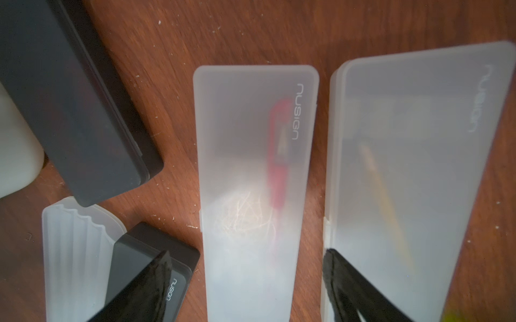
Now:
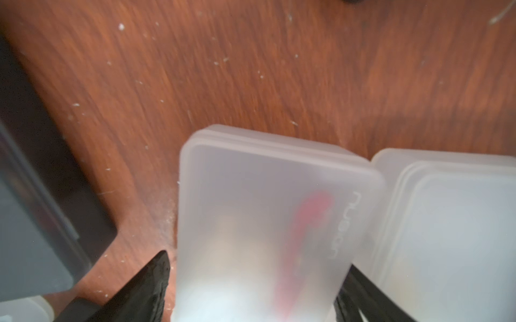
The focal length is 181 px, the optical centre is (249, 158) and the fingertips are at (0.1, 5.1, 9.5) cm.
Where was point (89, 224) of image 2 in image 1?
[147, 151]
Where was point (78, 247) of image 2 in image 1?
[142, 161]
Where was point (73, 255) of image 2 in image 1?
[139, 164]
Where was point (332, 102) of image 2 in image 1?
[292, 41]
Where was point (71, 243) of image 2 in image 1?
[138, 157]
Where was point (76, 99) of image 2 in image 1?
[137, 72]
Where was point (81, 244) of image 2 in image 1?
[143, 159]
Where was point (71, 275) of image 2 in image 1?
[139, 176]
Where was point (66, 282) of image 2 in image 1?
[136, 181]
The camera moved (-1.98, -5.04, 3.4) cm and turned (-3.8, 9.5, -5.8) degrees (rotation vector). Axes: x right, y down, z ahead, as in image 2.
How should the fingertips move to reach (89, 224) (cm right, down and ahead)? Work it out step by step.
In image 1: (147, 151)
Lens distortion: small
Without the rotation = (147, 151) rotated by (3.8, -9.5, 5.8) degrees = (104, 124)
Parallax in y = 124 − 224 = -100 px
Pixels from centre = 124 − 158 = -34 px
Depth = (focal length × move down − pixels from centre × move ahead) ÷ parallax = (181 × (-5.04) − (-34) × 3.4) ÷ (-100) = (-912.24 − (-115.6)) ÷ (-100) = -796.64 ÷ (-100) = 8.0 cm
Right of the camera = (x − centre x) × depth ÷ focal length = (89 − 249) × 8.0 ÷ 181 = -7.1 cm
Down from the camera = (y − centre y) × depth ÷ focal length = (224 − 158) × 8.0 ÷ 181 = 2.9 cm
Offset = (right, down, depth) − fingertips = (-7.1, 2.9, 8.0) − (0.1, 5.1, 9.5) = (-7.2, -2.2, -1.5) cm
Is that point where the fingertips would close? no
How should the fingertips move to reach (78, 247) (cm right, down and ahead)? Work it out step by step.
In image 1: (142, 161)
Lens distortion: small
Without the rotation = (142, 161) rotated by (3.8, -9.5, 5.8) degrees = (97, 135)
Parallax in y = 135 − 247 = -112 px
Pixels from centre = 135 − 158 = -23 px
Depth = (focal length × move down − pixels from centre × move ahead) ÷ parallax = (181 × (-5.04) − (-23) × 3.4) ÷ (-112) = (-912.24 − (-78.2)) ÷ (-112) = -834.04 ÷ (-112) = 7.4 cm
Right of the camera ≈ -7.0 cm
Down from the camera ≈ 3.5 cm
Offset = (right, down, depth) − fingertips = (-7.0, 3.5, 7.4) − (0.1, 5.1, 9.5) = (-7.1, -1.6, -2.1) cm
Is that point where the fingertips would close? no
